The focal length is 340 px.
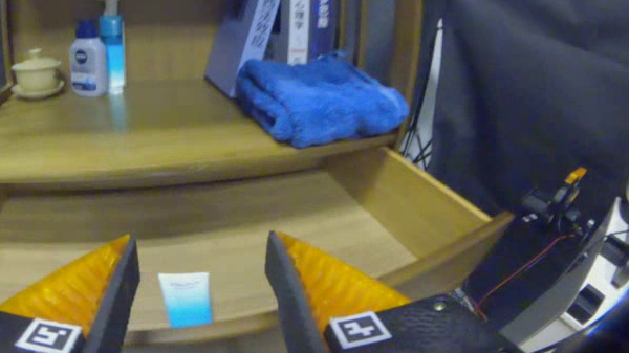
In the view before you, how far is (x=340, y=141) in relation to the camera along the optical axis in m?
0.388

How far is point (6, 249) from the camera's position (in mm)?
258

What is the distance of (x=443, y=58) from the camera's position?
1154mm

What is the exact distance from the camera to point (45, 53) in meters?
0.411

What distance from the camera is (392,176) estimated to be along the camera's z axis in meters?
0.427

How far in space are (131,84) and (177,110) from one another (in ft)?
0.567

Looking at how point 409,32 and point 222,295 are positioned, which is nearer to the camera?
point 222,295

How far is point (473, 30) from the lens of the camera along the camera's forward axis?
1.020 m

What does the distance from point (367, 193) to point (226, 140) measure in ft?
0.703

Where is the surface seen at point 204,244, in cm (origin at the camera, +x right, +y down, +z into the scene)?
(-11.6, 9.1, 36.6)

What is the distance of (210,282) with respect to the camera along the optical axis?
32.3cm

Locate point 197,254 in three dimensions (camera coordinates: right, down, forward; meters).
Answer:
(-0.120, 0.101, 0.352)

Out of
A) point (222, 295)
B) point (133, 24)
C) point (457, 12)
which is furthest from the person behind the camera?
point (457, 12)

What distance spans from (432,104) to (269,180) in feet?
3.270

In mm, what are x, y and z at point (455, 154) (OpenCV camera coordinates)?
(560, -68, 1270)

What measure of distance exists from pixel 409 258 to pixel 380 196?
0.103m

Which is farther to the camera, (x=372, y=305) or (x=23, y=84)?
(x=23, y=84)

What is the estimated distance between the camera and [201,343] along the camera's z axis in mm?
158

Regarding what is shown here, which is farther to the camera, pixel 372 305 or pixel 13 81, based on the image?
pixel 13 81

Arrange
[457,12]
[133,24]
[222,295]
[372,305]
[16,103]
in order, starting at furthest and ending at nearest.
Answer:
[457,12] > [133,24] > [16,103] > [222,295] > [372,305]

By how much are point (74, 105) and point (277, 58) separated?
1.077 ft

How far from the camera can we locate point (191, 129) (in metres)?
0.371

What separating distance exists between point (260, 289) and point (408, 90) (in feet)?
0.998
